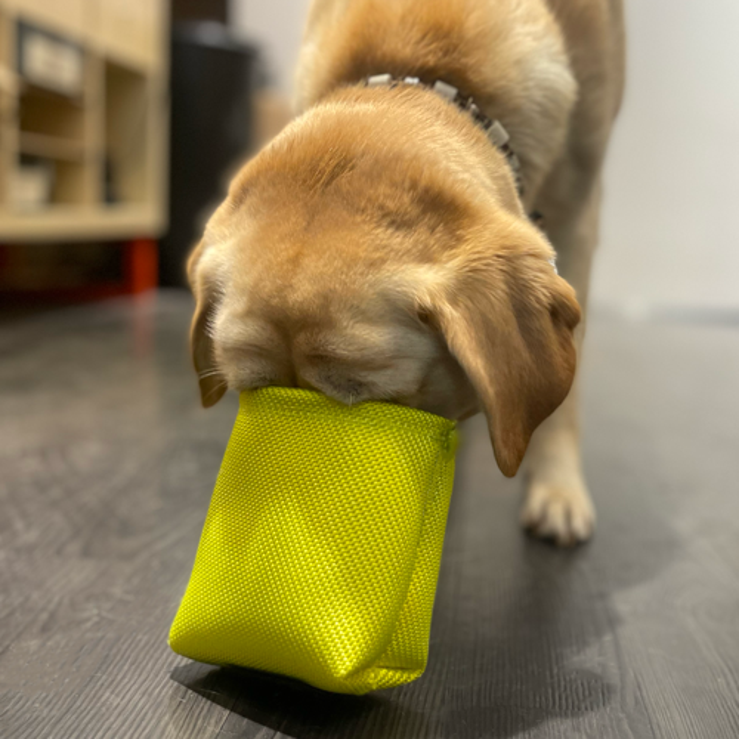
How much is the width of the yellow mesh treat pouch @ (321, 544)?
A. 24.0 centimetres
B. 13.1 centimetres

B

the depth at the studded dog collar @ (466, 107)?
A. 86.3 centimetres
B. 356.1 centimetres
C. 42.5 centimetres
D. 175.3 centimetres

A

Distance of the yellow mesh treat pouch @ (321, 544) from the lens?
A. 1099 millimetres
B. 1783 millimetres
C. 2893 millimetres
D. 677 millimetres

D

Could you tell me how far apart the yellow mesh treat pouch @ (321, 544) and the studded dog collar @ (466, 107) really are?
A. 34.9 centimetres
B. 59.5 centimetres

A

